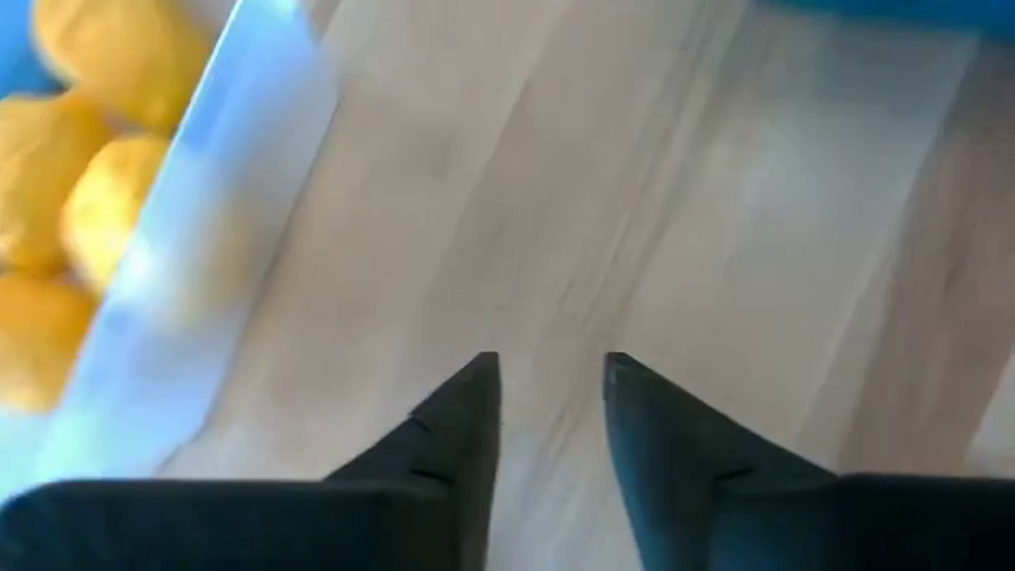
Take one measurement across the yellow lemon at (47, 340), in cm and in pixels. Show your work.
Actual span ≈ 4.2 cm
Opposite edges: (47, 279), (47, 410)
Span in pixels = 410 - 279 = 131 px
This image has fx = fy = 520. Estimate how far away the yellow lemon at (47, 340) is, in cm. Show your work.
Distance from the camera = focal length · actual span / span in pixels = 520 · 4.2 / 131 = 16.7 cm
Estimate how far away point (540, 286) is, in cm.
18.1
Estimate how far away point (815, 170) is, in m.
0.170
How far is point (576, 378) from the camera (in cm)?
17.5
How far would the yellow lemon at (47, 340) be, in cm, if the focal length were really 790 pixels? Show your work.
Distance from the camera = focal length · actual span / span in pixels = 790 · 4.2 / 131 = 25.3 cm
